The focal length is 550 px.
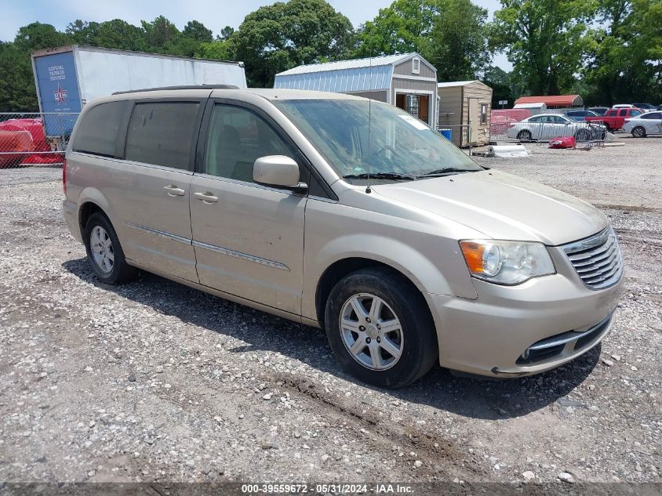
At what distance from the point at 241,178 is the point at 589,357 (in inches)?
112

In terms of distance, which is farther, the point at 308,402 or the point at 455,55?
the point at 455,55

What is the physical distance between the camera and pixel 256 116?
4067mm

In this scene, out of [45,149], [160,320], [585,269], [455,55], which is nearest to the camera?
[585,269]

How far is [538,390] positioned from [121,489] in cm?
252

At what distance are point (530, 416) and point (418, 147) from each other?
7.04 ft

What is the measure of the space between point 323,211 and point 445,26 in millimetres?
56086

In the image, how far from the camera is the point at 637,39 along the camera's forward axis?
52.9m

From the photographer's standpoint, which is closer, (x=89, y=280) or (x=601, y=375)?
(x=601, y=375)

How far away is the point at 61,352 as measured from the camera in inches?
163

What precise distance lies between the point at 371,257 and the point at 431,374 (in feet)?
3.25

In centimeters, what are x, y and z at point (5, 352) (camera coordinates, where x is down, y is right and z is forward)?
(80, -248, 416)

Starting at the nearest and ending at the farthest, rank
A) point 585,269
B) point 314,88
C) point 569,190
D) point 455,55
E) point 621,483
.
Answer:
1. point 621,483
2. point 585,269
3. point 569,190
4. point 314,88
5. point 455,55

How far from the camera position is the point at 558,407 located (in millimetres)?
3319

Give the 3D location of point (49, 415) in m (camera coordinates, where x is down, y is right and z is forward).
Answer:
(1.01, -1.70, 3.30)

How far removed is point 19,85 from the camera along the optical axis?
6584 cm

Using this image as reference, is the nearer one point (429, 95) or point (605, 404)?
point (605, 404)

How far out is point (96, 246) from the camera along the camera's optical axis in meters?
5.69

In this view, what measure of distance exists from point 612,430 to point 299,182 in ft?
7.94

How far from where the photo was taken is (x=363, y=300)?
3.50 meters

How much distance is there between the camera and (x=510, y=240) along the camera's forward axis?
10.1 ft

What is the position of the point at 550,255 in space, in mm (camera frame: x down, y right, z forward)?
(40, 1252, 3116)

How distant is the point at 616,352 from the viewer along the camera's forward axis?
13.1 feet
